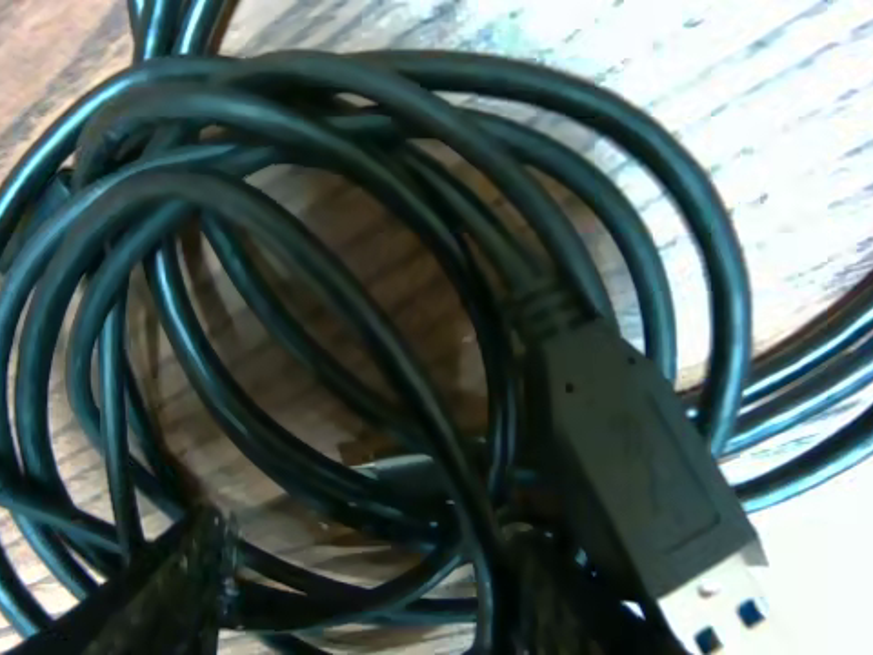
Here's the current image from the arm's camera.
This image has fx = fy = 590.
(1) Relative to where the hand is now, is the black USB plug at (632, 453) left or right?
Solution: Right.
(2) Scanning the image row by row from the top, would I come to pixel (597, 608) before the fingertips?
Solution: No.
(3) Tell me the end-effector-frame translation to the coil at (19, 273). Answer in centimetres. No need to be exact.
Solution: 5 centimetres left, 4 centimetres up, 1 centimetre forward.
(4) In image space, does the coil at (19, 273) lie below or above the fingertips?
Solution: In the shot, the coil at (19, 273) is above the fingertips.
